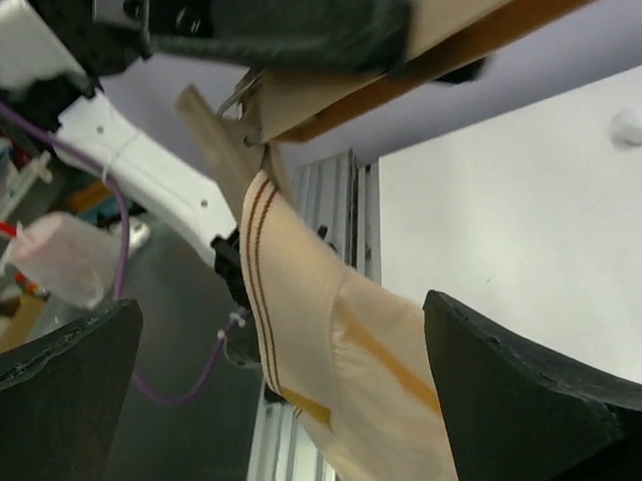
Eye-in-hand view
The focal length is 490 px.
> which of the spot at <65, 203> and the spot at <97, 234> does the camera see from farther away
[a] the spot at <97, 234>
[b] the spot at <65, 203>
[b] the spot at <65, 203>
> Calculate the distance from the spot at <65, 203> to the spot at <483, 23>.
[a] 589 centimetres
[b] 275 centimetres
[b] 275 centimetres
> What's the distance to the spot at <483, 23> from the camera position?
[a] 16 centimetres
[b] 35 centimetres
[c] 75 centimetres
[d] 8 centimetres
[d] 8 centimetres
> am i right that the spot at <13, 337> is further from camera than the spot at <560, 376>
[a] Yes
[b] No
[a] Yes
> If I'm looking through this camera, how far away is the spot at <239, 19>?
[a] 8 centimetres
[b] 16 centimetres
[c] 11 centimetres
[c] 11 centimetres
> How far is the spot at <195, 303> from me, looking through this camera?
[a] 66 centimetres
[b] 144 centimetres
[a] 66 centimetres
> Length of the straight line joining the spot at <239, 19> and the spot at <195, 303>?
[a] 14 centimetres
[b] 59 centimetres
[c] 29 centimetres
[b] 59 centimetres
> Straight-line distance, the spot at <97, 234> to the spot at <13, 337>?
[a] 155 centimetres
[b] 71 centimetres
[a] 155 centimetres
